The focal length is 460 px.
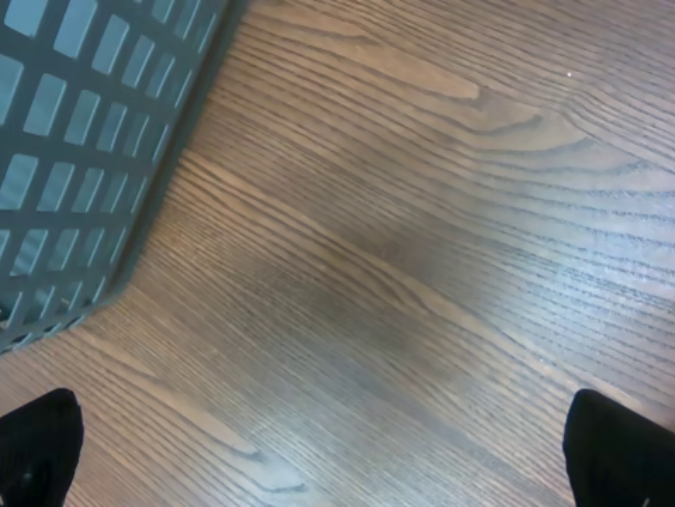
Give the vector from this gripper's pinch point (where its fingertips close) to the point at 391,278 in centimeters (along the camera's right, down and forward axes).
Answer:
(4.0, -1.8, 20.5)

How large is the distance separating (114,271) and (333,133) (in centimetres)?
18.1

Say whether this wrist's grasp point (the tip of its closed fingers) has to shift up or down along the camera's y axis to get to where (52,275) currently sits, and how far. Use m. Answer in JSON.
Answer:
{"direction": "up", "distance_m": 0.022}

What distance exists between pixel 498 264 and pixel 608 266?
0.060 meters

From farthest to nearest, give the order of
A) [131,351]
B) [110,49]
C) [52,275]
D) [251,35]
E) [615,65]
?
[131,351] → [251,35] → [615,65] → [52,275] → [110,49]

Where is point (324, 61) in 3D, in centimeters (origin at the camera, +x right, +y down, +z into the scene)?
(-0.9, -13.0, 30.8)

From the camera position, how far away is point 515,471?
0.933ft

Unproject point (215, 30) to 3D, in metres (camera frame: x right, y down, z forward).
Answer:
(-0.080, -0.146, 0.294)

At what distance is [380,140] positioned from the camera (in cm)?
30.0

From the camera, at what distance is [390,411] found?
301 millimetres

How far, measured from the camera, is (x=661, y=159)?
0.265 meters

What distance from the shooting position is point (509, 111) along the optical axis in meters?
0.282

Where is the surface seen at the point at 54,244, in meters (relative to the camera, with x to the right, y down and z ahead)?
(-0.151, -0.005, 0.235)

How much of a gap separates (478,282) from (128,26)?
0.237m

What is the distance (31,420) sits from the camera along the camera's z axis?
8.0 centimetres

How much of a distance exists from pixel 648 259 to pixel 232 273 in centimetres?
26.0

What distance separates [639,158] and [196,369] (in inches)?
12.51

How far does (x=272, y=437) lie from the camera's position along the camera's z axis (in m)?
0.321

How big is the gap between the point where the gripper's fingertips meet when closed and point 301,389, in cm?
22.9

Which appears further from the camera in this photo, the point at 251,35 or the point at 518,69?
the point at 251,35

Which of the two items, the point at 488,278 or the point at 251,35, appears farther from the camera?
the point at 251,35

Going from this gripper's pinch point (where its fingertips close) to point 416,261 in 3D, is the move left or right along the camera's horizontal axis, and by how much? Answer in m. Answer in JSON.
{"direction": "right", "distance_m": 0.056}

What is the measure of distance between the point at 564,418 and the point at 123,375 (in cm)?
34.2

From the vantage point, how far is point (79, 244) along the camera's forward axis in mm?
259

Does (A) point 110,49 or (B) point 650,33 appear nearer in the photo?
(A) point 110,49

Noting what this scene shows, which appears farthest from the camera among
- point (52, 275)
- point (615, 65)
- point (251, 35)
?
point (251, 35)

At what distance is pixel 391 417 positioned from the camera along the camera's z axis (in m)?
0.301
